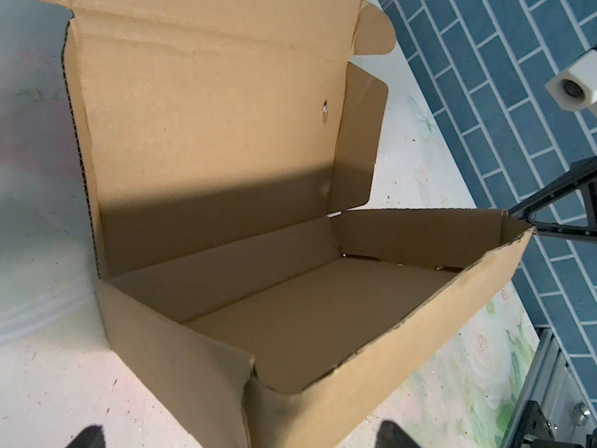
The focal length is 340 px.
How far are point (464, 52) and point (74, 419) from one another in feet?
2.77

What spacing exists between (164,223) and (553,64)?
74.2 cm

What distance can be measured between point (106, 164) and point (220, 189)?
0.09 metres

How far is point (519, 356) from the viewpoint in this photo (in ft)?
2.18

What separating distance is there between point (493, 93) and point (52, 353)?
823 millimetres

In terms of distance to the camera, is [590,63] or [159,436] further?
[590,63]

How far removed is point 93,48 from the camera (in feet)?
0.52

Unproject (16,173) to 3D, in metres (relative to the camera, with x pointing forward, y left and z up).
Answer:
(0.213, 0.202, 0.034)

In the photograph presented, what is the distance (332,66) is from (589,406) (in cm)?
86.7

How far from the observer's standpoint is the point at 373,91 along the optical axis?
33.7 cm

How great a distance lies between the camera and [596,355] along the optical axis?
0.76 meters

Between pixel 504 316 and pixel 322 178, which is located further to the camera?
pixel 504 316

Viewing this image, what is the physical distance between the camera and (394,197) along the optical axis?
547mm

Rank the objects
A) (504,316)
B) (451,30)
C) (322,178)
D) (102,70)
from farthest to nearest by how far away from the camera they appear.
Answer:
(451,30) > (504,316) > (322,178) > (102,70)

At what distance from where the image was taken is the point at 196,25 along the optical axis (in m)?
0.20

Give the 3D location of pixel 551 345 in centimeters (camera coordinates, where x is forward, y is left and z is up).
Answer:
(76.5, -48.7, -22.6)

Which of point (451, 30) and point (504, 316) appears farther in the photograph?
point (451, 30)

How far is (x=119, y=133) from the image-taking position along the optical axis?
7.32 inches

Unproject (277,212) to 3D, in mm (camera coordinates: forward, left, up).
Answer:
(320, 23, 9)

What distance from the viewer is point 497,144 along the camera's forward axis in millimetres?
763

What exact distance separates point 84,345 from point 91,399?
0.03 metres

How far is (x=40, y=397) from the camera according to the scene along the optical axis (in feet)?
0.61

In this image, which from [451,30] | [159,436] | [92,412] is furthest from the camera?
[451,30]
